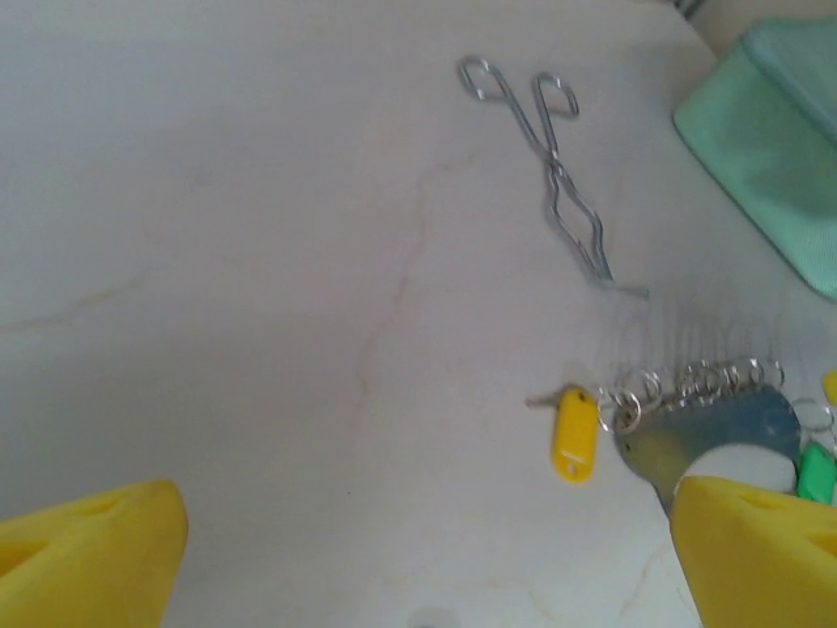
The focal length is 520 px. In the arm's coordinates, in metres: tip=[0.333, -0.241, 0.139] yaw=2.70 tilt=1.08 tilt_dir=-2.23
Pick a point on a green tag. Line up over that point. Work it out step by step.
Green tag: pixel (818, 470)
Spot straight below the gripper: (306, 580)
Gap right in the picture ≈ 0.296 m
Gap up in the picture ≈ 0.067 m
Picture right, in the arm's axes = (cos(yaw), sin(yaw)) = (cos(2.70), sin(2.70)) = (-0.904, 0.427)
Picture up, in the arm's axes = (-sin(yaw), cos(yaw)) = (-0.427, -0.904)
Move = gap right × picture right + gap up × picture up = 0.296 × (-0.904, 0.427) + 0.067 × (-0.427, -0.904) = (-0.296, 0.066) m
New position = tip + move = (0.333, -0.241) + (-0.296, 0.066) = (0.037, -0.175) m
Length of the move = √((-0.296)² + 0.066²) = 0.303 m
Lined up to begin with (within 0.02 m)? 0.303 ≥ 0.02, so no
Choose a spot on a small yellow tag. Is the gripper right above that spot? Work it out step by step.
Small yellow tag: pixel (577, 415)
Spot straight below the gripper: (306, 580)
Gap right in the picture ≈ 0.126 m
Gap up in the picture ≈ 0.078 m
Picture right, in the arm's axes = (cos(yaw), sin(yaw)) = (cos(2.70), sin(2.70)) = (-0.904, 0.427)
Picture up, in the arm's axes = (-sin(yaw), cos(yaw)) = (-0.427, -0.904)
Move = gap right × picture right + gap up × picture up = 0.126 × (-0.904, 0.427) + 0.078 × (-0.427, -0.904) = (-0.147, -0.017) m
New position = tip + move = (0.333, -0.241) + (-0.147, -0.017) = (0.186, -0.258) m
Length of the move = √((-0.147)² + (-0.017)²) = 0.148 m
Lined up (within 0.02 m)? 0.148 ≥ 0.02, so no
